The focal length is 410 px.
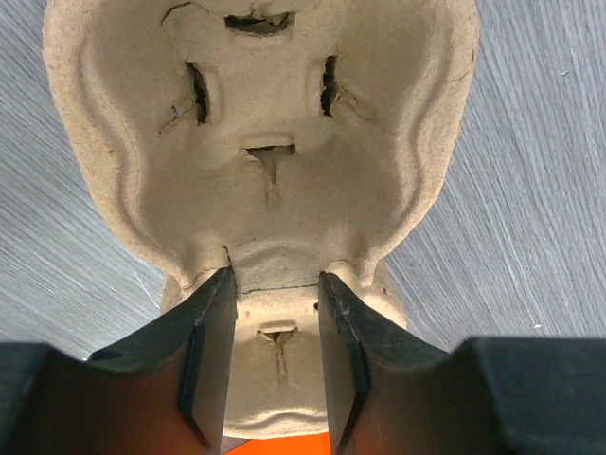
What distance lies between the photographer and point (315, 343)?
163 mm

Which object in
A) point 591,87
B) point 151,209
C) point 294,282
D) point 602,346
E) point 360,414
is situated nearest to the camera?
point 602,346

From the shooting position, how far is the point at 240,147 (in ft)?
0.491

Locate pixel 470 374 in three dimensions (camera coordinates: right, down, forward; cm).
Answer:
(1.5, 1.4, 3.9)

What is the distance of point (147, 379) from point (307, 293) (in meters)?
0.095

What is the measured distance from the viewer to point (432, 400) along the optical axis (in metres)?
0.047

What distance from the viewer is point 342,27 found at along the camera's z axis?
0.411ft

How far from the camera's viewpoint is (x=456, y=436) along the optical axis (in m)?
0.042

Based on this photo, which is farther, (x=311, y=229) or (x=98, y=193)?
(x=311, y=229)

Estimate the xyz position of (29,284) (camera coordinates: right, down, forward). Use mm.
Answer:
(-157, 33, 226)

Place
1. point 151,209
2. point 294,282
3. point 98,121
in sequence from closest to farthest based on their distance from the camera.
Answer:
point 98,121, point 151,209, point 294,282

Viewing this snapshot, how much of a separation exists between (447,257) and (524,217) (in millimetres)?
51

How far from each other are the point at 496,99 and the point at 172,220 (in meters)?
0.169

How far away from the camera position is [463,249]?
0.263 meters

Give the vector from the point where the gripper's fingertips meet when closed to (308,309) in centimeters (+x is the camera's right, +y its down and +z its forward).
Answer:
(1.2, 1.1, 0.1)

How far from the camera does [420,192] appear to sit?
121mm

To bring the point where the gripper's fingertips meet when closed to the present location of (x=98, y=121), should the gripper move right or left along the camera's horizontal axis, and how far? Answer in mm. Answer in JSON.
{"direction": "left", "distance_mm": 40}

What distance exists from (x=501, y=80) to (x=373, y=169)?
11.4 centimetres

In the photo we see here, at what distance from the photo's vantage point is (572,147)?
23.0cm

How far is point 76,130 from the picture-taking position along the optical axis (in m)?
0.098

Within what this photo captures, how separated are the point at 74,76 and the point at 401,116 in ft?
0.263

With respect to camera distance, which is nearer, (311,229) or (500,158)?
(311,229)

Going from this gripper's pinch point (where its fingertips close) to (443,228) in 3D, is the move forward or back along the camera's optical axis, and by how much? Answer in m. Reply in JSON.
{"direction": "forward", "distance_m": 0.102}

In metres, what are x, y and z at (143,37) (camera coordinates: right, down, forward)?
(-0.043, -0.051, 0.108)

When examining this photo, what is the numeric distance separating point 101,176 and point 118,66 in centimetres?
2.8

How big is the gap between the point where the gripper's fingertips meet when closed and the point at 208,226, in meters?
0.031

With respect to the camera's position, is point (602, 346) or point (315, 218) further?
point (315, 218)
